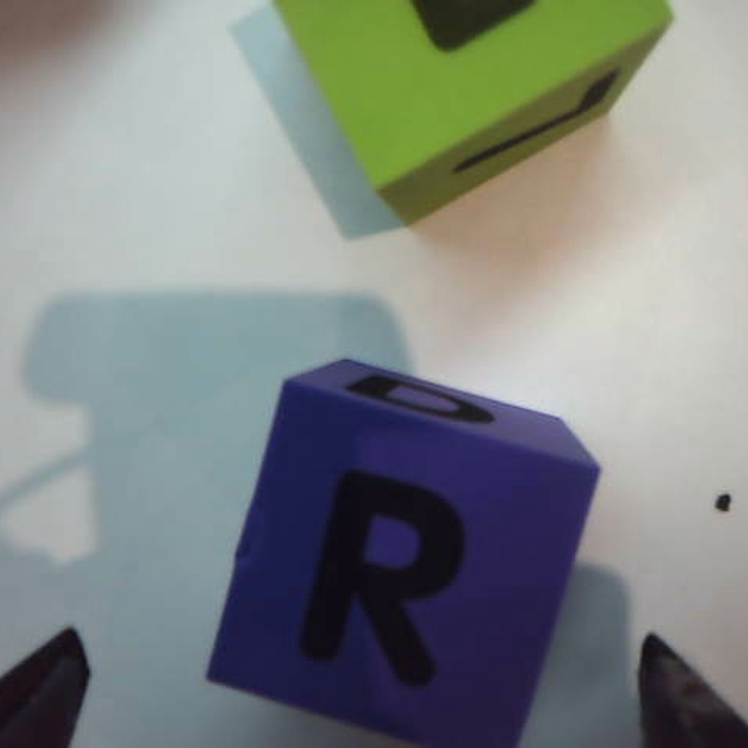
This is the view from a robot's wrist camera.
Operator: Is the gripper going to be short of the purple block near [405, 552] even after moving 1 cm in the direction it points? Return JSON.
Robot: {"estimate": true}
